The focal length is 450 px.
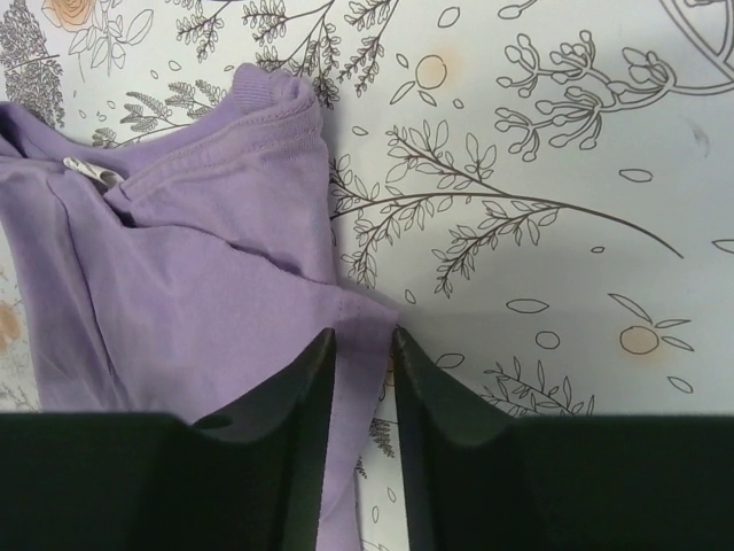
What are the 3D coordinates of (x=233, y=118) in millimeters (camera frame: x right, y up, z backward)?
(-47, 56, -156)

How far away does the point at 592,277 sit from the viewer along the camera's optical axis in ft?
0.381

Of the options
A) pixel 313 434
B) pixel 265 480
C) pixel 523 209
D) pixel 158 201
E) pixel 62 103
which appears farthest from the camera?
pixel 62 103

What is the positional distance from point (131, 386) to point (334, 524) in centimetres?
13.3

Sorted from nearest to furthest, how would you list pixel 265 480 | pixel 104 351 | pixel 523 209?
pixel 265 480 → pixel 523 209 → pixel 104 351

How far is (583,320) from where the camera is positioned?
120 millimetres

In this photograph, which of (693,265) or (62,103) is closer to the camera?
(693,265)

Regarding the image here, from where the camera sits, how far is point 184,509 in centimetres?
3.7

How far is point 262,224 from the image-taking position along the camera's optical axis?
155 mm

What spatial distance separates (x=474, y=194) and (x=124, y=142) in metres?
0.162

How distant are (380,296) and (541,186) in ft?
0.203

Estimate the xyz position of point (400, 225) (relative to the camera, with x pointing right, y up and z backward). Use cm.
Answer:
(1.0, 1.7, -14.1)

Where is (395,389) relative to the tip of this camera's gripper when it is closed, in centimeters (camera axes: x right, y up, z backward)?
(1.1, -1.7, -0.1)

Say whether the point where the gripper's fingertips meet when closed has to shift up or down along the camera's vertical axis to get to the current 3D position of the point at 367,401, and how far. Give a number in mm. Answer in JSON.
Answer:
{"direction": "down", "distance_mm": 24}

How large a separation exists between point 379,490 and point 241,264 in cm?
10.3

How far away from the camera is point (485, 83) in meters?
0.117

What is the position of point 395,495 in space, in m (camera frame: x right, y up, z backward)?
(0.011, -0.083, -0.174)

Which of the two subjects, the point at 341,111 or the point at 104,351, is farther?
the point at 104,351

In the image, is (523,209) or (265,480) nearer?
(265,480)

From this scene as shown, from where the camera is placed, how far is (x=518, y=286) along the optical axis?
0.416ft

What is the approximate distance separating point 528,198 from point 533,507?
10.0 centimetres

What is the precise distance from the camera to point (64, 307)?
9.78 inches

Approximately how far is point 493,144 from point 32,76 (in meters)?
0.236

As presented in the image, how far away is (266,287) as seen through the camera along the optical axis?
0.163 metres

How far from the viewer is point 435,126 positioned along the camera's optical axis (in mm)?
126

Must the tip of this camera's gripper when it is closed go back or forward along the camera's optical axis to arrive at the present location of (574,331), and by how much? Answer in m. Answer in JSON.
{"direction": "back", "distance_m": 0.027}

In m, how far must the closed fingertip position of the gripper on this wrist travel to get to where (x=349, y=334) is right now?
0.006
